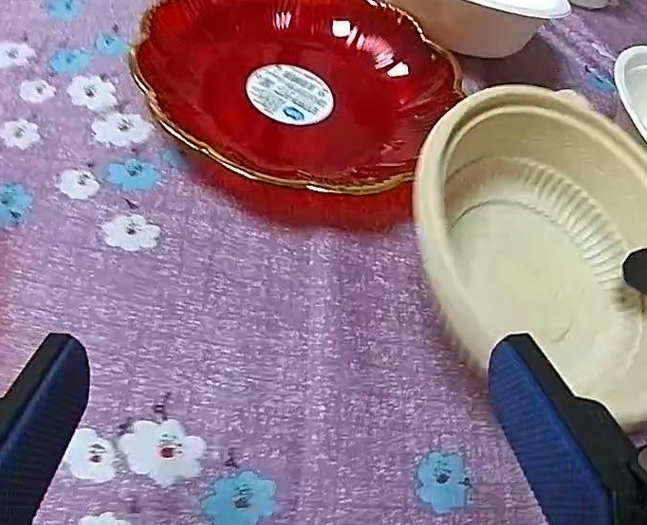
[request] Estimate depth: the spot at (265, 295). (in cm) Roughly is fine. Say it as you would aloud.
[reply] Twenty-two centimetres
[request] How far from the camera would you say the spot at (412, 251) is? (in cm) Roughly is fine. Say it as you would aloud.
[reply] Twenty-five centimetres
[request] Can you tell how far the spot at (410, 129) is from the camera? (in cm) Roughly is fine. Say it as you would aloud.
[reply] Twenty-seven centimetres
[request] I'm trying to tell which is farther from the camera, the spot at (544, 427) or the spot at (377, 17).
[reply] The spot at (377, 17)
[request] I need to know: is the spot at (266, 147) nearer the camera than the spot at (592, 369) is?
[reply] No
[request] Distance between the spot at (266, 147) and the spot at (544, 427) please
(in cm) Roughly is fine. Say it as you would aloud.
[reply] Nineteen centimetres
